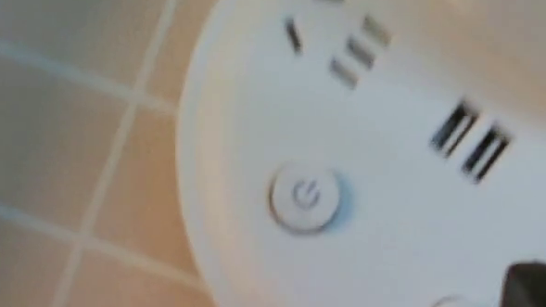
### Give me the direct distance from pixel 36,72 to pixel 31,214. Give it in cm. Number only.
3.7

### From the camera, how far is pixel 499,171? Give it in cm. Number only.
18.3

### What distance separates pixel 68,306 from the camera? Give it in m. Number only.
0.210

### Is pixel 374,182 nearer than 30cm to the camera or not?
Yes.

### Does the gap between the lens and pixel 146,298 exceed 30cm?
No.

